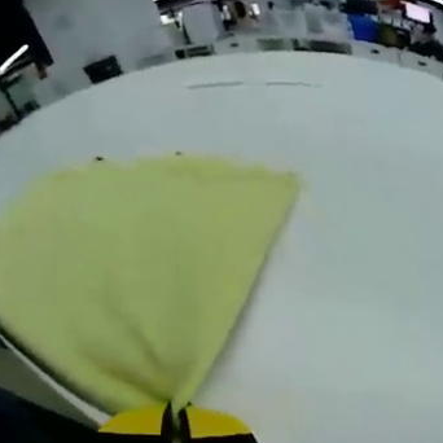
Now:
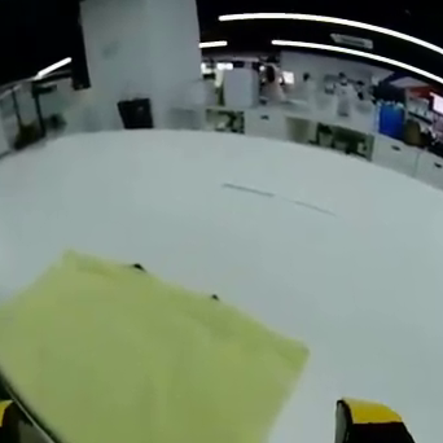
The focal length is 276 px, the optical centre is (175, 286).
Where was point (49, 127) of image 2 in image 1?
[25, 113]
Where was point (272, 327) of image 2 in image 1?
[255, 162]
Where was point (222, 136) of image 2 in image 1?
[189, 60]
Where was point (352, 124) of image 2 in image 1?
[326, 37]
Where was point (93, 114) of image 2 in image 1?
[63, 86]
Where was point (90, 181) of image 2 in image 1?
[61, 127]
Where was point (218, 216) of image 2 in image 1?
[186, 106]
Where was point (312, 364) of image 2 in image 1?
[313, 185]
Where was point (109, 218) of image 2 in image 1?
[79, 141]
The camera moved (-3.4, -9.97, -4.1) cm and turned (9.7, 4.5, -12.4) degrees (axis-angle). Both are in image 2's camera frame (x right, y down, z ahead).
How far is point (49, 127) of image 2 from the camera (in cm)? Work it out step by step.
Match in image 1: (25, 113)
Lens distortion: too large to triangulate
Estimated depth: about 514.6 cm
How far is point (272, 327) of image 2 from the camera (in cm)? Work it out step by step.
Match in image 1: (255, 162)
Lens distortion: too large to triangulate
Estimated depth: about 28.2 cm
